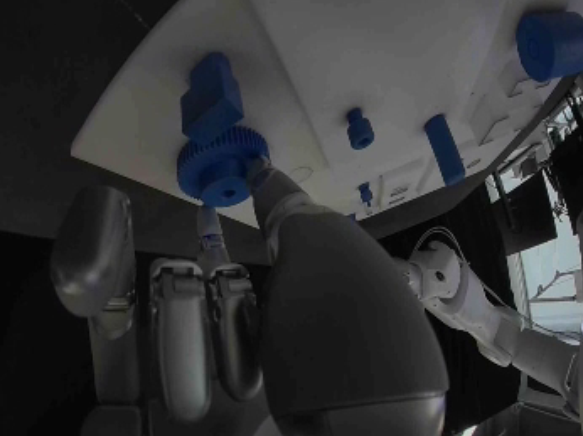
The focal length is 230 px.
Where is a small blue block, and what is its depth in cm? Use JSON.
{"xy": [211, 105], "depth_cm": 7.1}
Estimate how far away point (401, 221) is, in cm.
52.7
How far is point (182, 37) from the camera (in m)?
0.069
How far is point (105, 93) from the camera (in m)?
0.080
